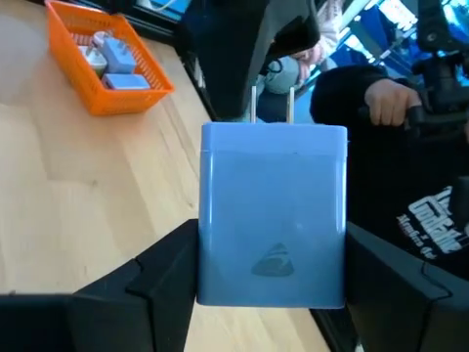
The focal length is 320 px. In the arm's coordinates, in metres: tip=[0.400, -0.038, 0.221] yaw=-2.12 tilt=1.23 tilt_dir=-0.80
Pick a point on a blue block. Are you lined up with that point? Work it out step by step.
Blue block: at (274, 215)
Going straight down, the gripper lands at: (266, 234)
Offset right in the picture ≈ -0.009 m (measured parallel to the ground, though from here the point appears right of the landing spot)
Offset up in the picture ≈ -0.005 m (measured parallel to the ground, though from here the point appears above the landing spot)
Picture right, in the arm's axes = (cos(yaw), sin(yaw)) = (cos(-2.12), sin(-2.12)) = (-0.522, -0.853)
Picture up, in the arm's axes = (-sin(yaw), cos(yaw)) = (0.853, -0.522)
Move = offset right × picture right + offset up × picture up = -0.009 × (-0.522, -0.853) + (-0.005) × (0.853, -0.522) = (0.000, 0.010) m
Goal = tip + move = (0.400, -0.038) + (0.000, 0.010) = (0.400, -0.028) m
Length of the move = √(0.000² + 0.010²) = 0.010 m
Lined up (within 0.02 m)? 0.010 < 0.02, so yes
